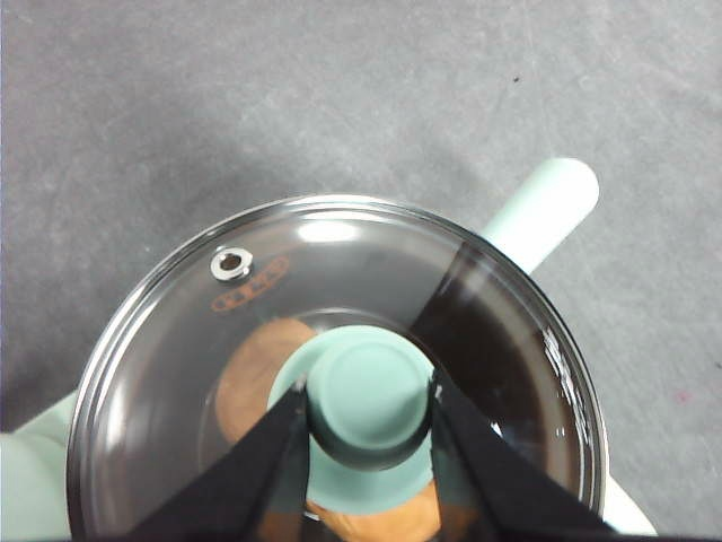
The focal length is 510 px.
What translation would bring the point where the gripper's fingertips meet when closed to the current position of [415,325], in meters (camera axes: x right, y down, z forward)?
(0.018, -0.008, 0.084)

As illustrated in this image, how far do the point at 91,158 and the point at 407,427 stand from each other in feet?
1.040

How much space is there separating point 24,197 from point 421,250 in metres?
0.272

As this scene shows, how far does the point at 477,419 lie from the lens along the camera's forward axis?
99 mm

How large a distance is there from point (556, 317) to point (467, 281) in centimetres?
3.5

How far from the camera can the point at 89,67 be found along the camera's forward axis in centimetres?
36.6

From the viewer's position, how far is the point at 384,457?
11.1cm

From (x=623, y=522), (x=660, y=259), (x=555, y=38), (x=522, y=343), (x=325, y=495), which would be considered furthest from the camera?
(x=555, y=38)

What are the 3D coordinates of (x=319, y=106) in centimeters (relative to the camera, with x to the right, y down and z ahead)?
(-3.6, -12.1, 37.6)

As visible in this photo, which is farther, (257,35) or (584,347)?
(257,35)

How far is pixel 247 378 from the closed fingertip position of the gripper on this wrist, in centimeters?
6.8

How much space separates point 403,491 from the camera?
130 millimetres

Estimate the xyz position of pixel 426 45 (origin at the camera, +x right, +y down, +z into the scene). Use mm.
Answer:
(46, -180, 410)

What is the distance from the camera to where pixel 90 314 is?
30.3cm

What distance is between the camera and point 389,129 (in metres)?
0.376

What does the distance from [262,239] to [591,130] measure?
0.315m

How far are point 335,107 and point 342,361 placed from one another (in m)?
0.295

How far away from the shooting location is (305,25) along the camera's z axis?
15.85 inches

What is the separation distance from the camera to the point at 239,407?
0.561ft

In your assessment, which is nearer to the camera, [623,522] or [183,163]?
[623,522]

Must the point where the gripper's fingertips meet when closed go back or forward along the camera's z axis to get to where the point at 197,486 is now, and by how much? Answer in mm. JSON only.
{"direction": "back", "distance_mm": 44}

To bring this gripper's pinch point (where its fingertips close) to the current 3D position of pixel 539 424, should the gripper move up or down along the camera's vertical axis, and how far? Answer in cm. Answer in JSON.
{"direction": "down", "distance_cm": 2.3}

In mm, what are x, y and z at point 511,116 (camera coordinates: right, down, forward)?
(109, -118, 394)

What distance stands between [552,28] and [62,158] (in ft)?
1.279

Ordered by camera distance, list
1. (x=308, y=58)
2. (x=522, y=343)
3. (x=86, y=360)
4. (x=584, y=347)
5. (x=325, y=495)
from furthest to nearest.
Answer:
(x=308, y=58)
(x=584, y=347)
(x=86, y=360)
(x=522, y=343)
(x=325, y=495)

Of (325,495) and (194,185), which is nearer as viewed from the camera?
(325,495)

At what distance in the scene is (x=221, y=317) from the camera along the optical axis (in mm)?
176
